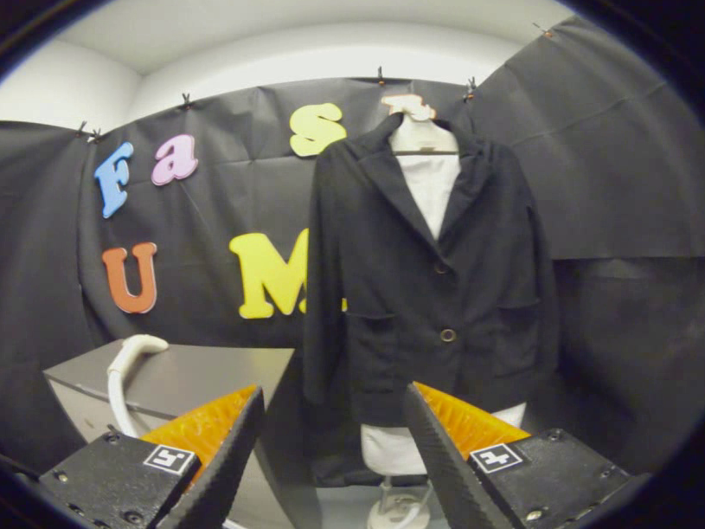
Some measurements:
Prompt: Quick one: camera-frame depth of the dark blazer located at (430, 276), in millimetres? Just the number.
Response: 445

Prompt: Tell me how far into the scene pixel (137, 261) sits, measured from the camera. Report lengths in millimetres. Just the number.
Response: 767

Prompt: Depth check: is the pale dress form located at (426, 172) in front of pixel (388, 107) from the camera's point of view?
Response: yes

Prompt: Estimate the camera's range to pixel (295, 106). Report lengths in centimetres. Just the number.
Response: 78.5

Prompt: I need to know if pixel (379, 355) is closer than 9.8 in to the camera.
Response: no

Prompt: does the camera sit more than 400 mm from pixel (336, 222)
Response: yes

